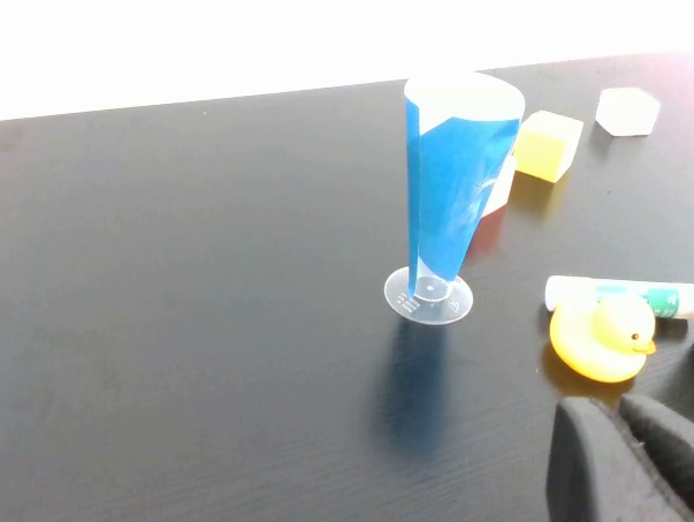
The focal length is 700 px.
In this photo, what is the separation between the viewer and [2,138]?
0.513 m

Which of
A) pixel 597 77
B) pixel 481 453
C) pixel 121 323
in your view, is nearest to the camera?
pixel 481 453

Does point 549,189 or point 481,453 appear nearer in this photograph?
point 481,453

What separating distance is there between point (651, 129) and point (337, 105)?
0.926 ft

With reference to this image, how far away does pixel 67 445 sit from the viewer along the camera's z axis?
300mm

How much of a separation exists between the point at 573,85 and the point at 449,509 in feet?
1.762

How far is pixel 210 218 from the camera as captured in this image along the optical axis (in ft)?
1.485

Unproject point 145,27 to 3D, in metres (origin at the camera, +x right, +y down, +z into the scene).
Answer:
(-0.159, -0.184, 0.558)

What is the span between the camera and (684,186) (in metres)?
0.551

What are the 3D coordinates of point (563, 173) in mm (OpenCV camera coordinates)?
(166, -67, 542)

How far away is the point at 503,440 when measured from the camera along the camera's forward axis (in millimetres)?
323

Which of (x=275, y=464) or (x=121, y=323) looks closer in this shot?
(x=275, y=464)

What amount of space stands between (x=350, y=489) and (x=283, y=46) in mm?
436

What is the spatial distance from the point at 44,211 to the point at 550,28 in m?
0.552

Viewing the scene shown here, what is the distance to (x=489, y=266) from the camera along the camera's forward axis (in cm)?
43.7

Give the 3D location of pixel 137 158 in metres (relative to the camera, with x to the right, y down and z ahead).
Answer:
(-0.151, -0.074, 0.507)

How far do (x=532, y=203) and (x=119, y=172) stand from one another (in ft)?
0.961

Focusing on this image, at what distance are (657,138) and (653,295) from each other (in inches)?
11.13

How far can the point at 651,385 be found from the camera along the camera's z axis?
0.363 metres

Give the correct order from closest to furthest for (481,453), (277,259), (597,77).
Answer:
1. (481,453)
2. (277,259)
3. (597,77)

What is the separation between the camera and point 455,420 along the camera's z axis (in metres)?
0.331

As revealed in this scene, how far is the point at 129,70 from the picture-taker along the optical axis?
571 mm

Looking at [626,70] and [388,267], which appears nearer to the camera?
[388,267]
